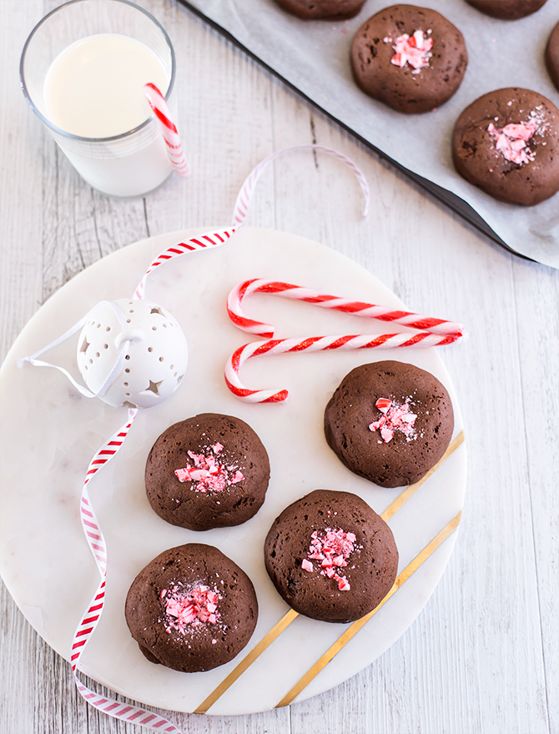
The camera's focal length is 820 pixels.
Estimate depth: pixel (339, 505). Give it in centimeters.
47.7cm

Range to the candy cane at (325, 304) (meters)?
0.514m

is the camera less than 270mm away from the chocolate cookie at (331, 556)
no

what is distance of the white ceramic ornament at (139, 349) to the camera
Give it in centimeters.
44.2cm

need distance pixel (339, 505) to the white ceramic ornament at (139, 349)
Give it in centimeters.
14.7cm

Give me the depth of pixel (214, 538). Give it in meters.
0.488m

